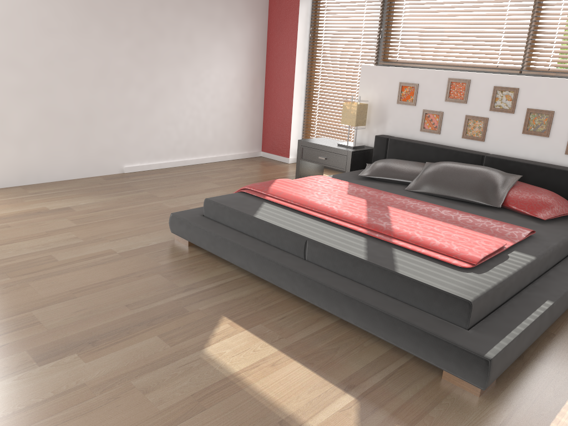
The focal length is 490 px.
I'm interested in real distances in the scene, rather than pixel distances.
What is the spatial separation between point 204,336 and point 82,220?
1834 mm

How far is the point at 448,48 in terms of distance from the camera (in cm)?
453

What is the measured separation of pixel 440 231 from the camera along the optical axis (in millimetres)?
2714

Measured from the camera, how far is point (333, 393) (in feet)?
6.21

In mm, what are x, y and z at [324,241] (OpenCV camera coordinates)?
(216, 148, 2602)

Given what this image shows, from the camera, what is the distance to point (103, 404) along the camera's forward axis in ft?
5.77

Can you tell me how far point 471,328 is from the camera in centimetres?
212

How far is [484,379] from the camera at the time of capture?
73.4 inches

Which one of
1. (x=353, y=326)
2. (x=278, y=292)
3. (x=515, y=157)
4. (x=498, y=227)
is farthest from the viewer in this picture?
(x=515, y=157)

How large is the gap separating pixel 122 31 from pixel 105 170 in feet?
4.38

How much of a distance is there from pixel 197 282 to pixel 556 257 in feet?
6.68

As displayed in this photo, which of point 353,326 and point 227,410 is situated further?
point 353,326

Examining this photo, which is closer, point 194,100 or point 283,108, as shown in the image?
point 194,100

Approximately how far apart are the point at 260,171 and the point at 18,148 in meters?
2.37

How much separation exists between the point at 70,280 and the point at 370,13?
13.0 feet

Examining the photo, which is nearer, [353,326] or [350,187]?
[353,326]

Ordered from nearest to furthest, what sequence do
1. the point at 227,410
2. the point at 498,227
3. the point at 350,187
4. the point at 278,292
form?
the point at 227,410
the point at 278,292
the point at 498,227
the point at 350,187

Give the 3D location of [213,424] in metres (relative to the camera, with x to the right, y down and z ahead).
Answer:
(-0.24, 0.73, 1.70)

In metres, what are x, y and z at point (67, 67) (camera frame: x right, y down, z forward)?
(-1.92, -1.29, 4.37)

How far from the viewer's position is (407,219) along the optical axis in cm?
289

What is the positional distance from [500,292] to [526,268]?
1.07 feet

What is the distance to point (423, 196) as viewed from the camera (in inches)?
143

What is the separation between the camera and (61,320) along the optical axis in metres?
2.27
